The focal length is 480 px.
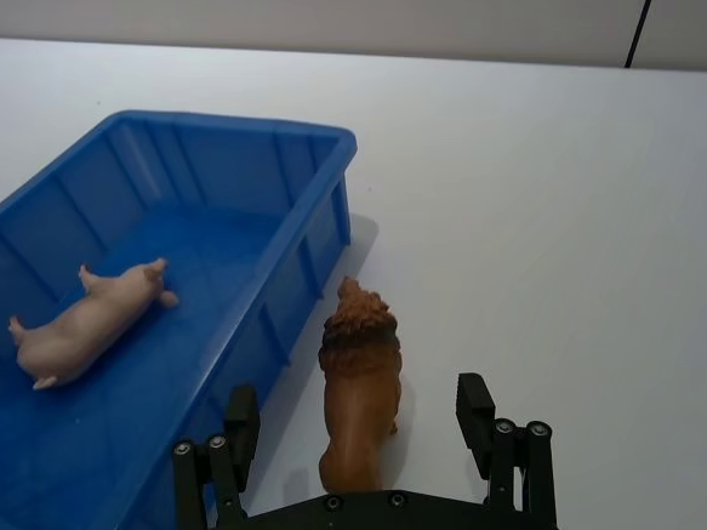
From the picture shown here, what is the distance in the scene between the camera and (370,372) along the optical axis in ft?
0.603

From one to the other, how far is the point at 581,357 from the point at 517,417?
0.161ft

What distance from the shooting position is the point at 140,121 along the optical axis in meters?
0.309

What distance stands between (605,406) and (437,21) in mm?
384

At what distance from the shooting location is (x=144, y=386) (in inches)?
9.84

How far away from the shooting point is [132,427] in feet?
0.768

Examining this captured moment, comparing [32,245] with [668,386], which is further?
[32,245]

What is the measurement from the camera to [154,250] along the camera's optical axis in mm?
320

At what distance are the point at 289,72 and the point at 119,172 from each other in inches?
8.82

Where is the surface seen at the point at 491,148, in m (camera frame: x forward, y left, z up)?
(0.365, -0.105, 0.088)

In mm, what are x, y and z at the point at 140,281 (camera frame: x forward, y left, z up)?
(266, 121, -10)

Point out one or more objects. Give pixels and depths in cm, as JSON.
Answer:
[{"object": "box", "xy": [323, 199], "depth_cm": 23.8}, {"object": "brown doll", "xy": [360, 397], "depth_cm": 18.0}, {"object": "pig", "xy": [85, 318], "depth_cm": 24.7}]

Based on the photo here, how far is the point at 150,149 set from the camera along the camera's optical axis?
12.73 inches

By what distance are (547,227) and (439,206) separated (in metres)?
0.070

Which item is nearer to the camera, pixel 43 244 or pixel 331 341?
pixel 331 341

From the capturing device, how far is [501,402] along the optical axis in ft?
0.752

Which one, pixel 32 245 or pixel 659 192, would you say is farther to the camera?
pixel 659 192

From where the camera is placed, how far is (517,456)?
14.7 centimetres
